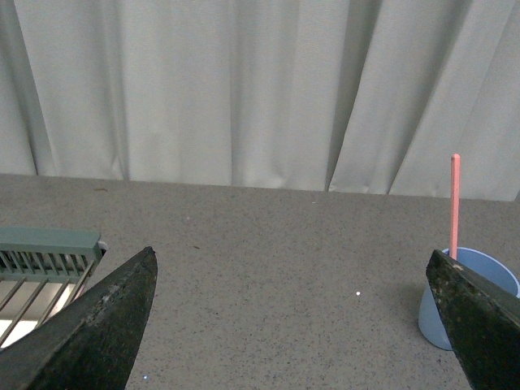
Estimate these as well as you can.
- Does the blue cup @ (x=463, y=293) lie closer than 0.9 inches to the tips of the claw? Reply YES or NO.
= NO
